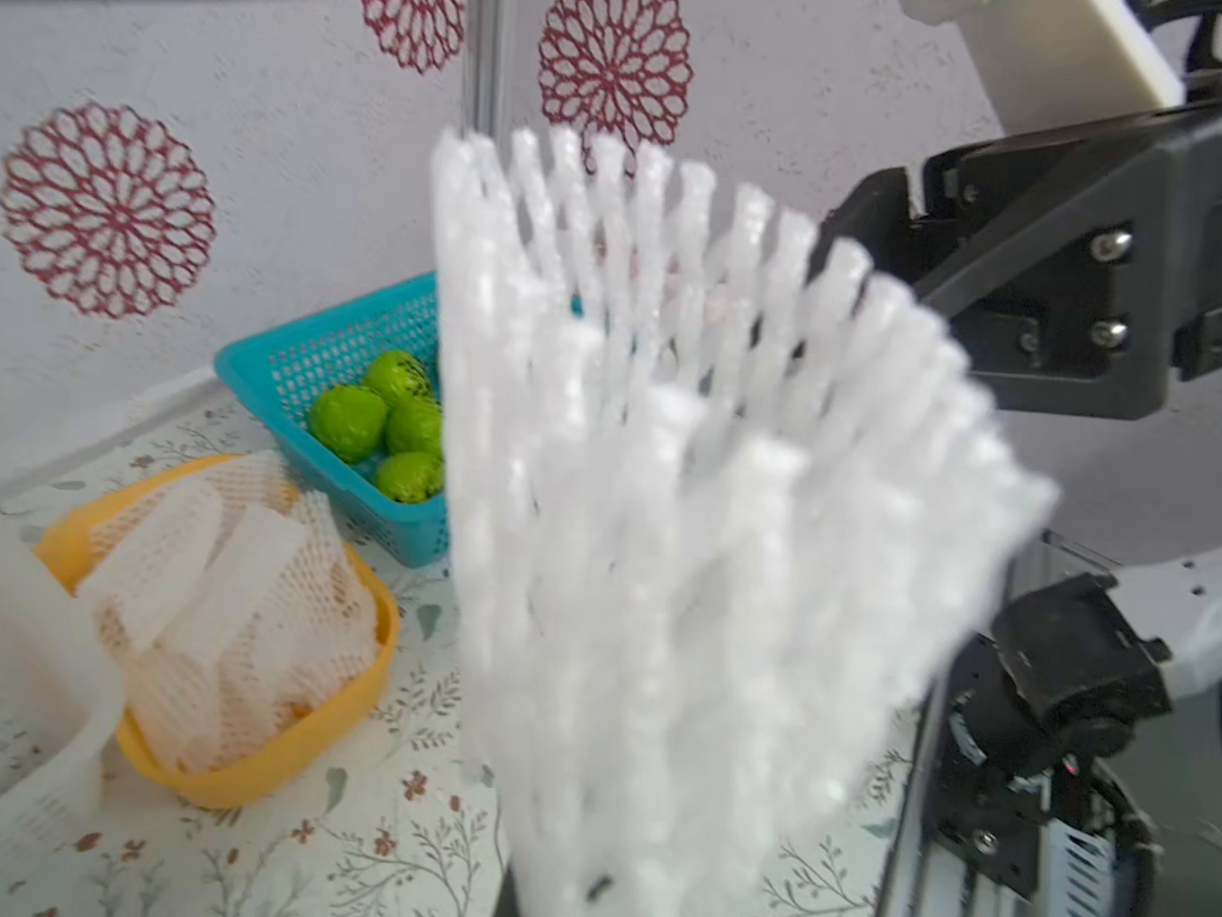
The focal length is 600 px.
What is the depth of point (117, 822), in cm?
35.8
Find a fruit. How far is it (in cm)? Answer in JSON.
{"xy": [350, 411], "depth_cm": 54.7}
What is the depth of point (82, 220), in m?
0.51
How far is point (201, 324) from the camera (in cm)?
63.2
